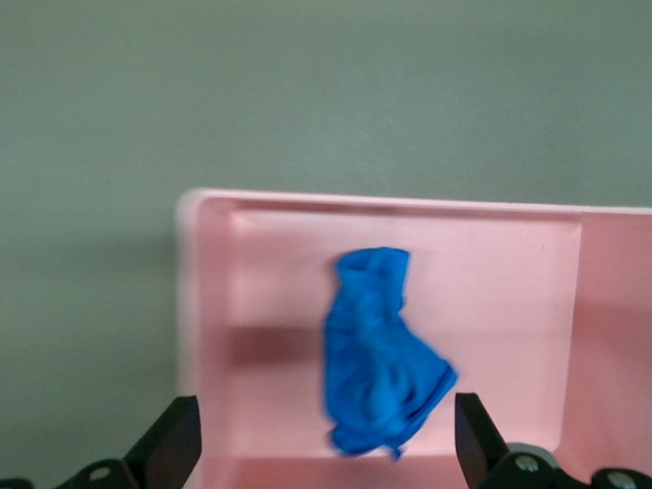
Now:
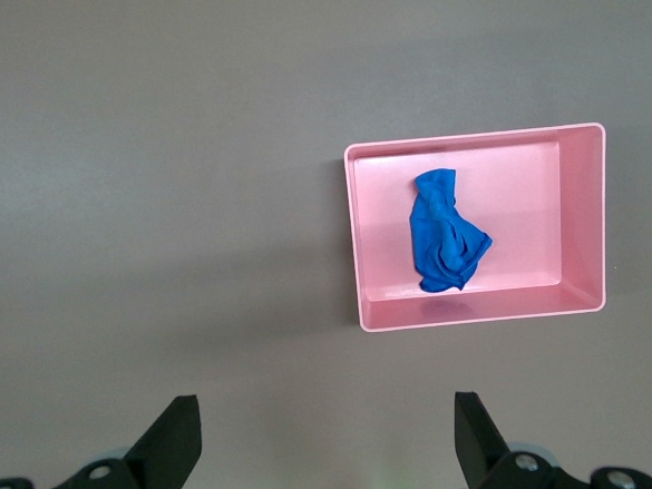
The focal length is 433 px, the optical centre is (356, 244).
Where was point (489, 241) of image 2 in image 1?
[454, 375]
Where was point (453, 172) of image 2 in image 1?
[405, 255]
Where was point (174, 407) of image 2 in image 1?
on the gripper
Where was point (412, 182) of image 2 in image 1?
[334, 263]
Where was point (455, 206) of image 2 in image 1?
[402, 313]
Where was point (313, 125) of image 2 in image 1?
[166, 139]
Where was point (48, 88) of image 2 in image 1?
out of view
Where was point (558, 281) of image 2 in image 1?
[555, 445]
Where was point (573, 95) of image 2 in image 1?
[613, 151]
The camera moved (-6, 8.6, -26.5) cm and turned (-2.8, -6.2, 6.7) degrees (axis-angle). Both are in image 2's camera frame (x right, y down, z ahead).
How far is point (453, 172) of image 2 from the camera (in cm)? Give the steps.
Match in image 1: (405, 255)
Lens distortion: small
Corrected for the turn = (405, 255) rotated by (2.8, 6.2, -6.7) degrees = (453, 225)
Shift in y = 225 - 172 = 53 px
Pixels from centre = 225 - 244 = -19 px
Depth = (focal length * move down - pixels from centre * move ahead) / shift = (433 * 8.6 - (-19) * (-26.5)) / 53 = (3723.8 - 503.5) / 53 = 3220.3 / 53 = 60.8 cm
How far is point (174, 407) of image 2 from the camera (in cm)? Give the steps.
Match in image 1: it moves with the camera, so can't triangulate
Estimated depth ~ 13.9 cm
